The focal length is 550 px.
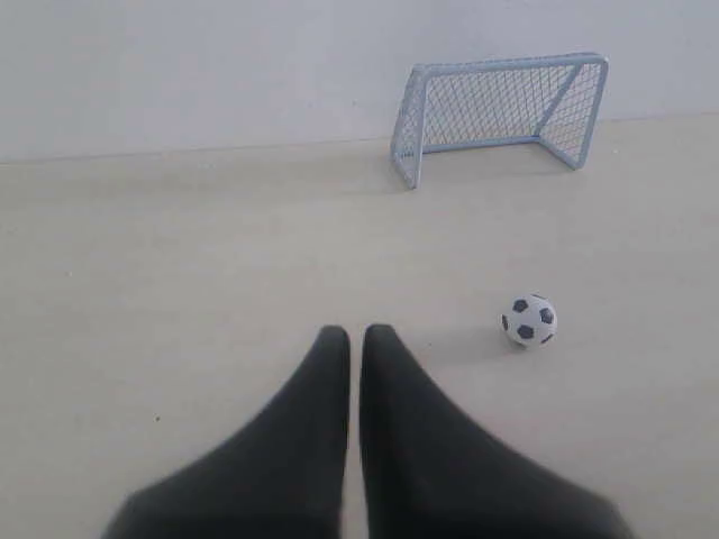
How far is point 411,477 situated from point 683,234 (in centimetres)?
53.5

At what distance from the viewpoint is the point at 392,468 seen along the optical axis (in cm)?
6.6

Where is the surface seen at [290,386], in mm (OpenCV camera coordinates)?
(-10, 22, 86)

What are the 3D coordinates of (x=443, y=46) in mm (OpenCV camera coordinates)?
(101, -233, 652)

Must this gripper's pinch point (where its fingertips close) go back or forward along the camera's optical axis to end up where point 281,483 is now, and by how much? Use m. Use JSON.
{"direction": "back", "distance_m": 0.061}

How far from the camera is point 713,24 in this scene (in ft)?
2.298

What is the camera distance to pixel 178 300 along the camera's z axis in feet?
1.397

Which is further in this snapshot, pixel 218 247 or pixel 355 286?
pixel 218 247

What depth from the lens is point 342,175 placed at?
2.003 feet

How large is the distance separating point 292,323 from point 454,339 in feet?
0.383

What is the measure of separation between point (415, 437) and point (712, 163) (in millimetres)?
701

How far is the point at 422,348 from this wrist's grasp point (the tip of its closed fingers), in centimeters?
26.9

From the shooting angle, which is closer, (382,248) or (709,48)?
(382,248)

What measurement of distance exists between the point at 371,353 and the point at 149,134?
2.001 ft

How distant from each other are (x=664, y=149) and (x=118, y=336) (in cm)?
62.8

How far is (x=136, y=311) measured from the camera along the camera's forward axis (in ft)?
1.359

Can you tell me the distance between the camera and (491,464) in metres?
0.065

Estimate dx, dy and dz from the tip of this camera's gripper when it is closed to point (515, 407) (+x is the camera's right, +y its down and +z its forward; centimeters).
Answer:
(9.5, 6.8, 22.1)

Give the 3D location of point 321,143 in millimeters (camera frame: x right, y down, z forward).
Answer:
(-44, -126, 686)

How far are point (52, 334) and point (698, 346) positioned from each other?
450mm

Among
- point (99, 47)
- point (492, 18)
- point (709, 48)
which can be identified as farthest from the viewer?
point (709, 48)

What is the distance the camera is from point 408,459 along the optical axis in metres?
0.066

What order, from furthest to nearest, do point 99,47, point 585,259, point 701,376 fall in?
point 99,47, point 585,259, point 701,376

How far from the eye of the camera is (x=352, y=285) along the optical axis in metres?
0.441

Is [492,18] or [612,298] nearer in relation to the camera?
[612,298]

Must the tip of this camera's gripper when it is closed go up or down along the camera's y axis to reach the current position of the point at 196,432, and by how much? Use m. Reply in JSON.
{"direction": "down", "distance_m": 0.078}

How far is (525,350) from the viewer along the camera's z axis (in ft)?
1.249
